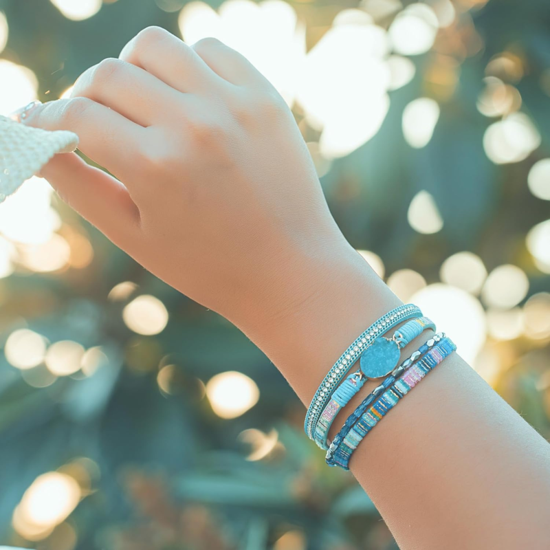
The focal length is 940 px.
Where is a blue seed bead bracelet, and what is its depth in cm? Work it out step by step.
Pixel: (378, 394)
Edges: (326, 457), (441, 332)
Apparent span = √((441 - 326)² + (457 - 332)²) = 170 px
True span ≈ 6.6 cm
Distance = focal length × true span / apparent span = 940 × 6.6 / 170 = 36.5 cm
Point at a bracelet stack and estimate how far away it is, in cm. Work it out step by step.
Pixel: (372, 367)
Edges: (317, 444), (426, 317)
Apparent span = √((426 - 317)² + (444 - 317)²) = 167 px
True span ≈ 6.5 cm
Distance = focal length × true span / apparent span = 940 × 6.5 / 167 = 36.6 cm
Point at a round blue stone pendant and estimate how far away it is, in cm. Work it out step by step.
Pixel: (380, 357)
Edges: (364, 375), (396, 342)
Apparent span = √((396 - 364)² + (375 - 342)²) = 46 px
True span ≈ 1.8 cm
Distance = focal length × true span / apparent span = 940 × 1.8 / 46 = 36.8 cm
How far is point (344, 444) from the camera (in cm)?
36.7
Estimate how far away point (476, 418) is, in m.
0.351
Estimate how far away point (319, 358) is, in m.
0.372
